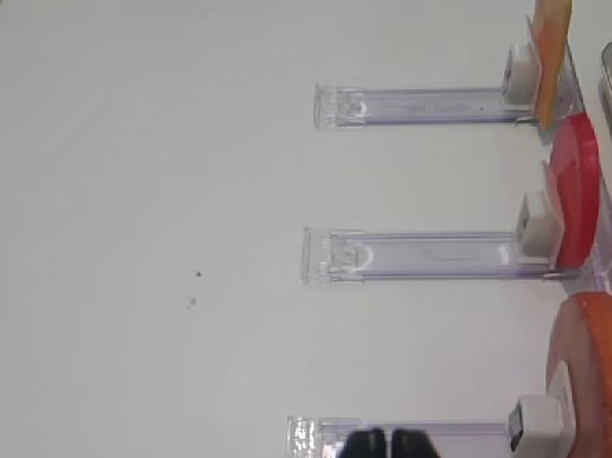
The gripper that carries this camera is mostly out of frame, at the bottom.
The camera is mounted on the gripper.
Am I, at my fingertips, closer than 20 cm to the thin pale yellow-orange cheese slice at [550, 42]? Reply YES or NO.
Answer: NO.
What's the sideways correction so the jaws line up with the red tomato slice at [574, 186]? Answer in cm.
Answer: Right by 9.9 cm.
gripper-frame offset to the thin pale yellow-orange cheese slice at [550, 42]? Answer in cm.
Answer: Right by 10.4 cm, up by 6.5 cm, forward by 33.9 cm.
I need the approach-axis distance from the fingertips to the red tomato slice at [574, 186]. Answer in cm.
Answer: 23.9 cm.
